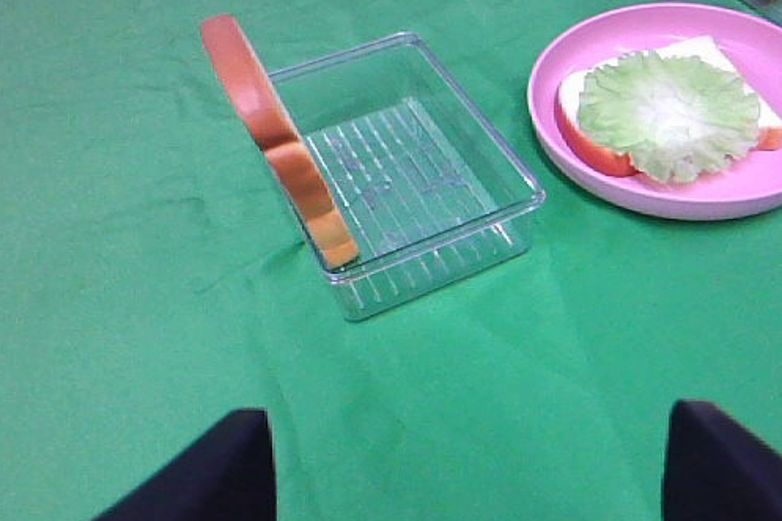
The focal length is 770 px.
> If this photo were printed on thin paper and viewed from the printed side, on which side would the lettuce located at column 683, row 115 be: right or left?
Right.
> Which side of centre would the lettuce located at column 683, row 115 appear on in a copy of this photo wrongly mirrored left-to-right once, left or right?
Left.
